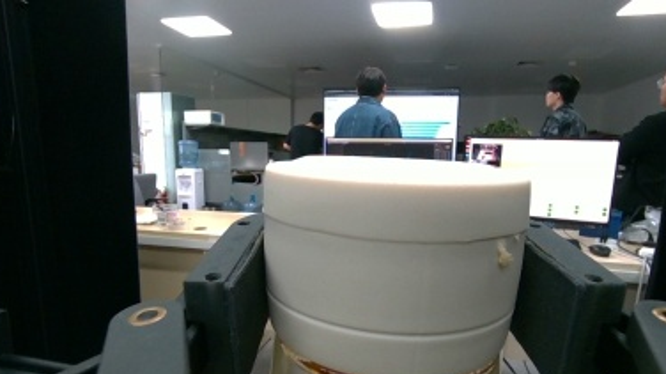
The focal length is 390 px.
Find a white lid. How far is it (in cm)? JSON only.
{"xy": [397, 257], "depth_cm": 6.1}
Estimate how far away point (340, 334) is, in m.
0.064
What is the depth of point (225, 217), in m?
2.016
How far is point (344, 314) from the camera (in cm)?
6.4
